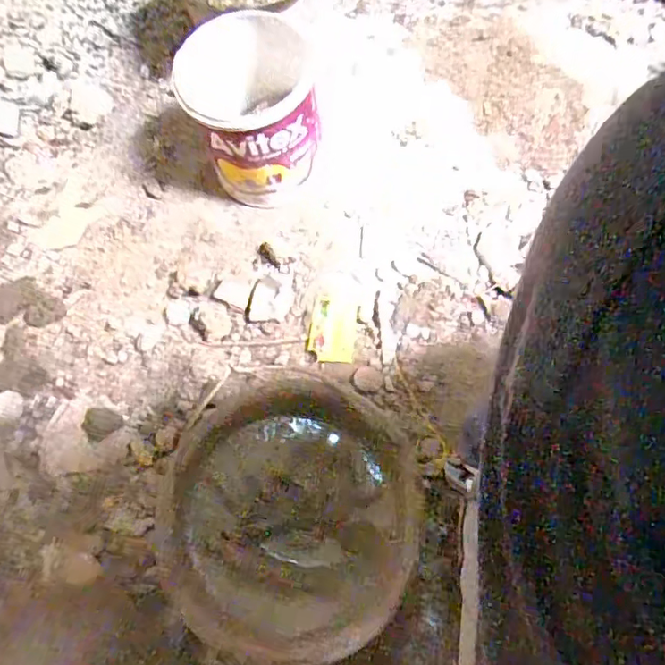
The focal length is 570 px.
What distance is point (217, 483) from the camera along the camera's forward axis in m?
0.561

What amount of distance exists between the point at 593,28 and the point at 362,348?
784 mm

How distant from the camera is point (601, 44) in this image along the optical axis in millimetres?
1030

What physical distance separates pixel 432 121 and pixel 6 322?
2.355 feet

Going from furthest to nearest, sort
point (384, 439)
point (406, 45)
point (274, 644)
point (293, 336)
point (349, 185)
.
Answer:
point (406, 45), point (349, 185), point (293, 336), point (384, 439), point (274, 644)

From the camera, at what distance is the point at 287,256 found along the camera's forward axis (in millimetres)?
835

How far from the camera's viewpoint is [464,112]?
957mm

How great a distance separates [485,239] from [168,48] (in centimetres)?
71.8

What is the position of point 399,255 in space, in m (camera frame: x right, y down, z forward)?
(0.100, -0.114, 0.837)

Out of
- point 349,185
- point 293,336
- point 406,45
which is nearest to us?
point 293,336

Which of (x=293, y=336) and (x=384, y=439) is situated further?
(x=293, y=336)

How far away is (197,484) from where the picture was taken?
21.92 inches

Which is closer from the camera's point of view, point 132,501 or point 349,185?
point 132,501

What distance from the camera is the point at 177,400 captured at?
2.426 feet

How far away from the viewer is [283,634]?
0.483 m

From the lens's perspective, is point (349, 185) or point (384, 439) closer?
point (384, 439)

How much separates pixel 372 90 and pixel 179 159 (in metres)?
0.340

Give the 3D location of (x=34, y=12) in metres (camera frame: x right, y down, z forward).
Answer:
(-0.557, -0.597, 1.057)

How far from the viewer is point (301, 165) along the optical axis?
0.801m

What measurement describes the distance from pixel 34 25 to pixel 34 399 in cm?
75.2

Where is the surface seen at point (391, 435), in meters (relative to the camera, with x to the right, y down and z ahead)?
(0.063, 0.109, 0.598)

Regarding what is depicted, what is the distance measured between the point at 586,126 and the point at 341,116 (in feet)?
1.355

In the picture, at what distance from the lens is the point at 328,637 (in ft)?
1.582
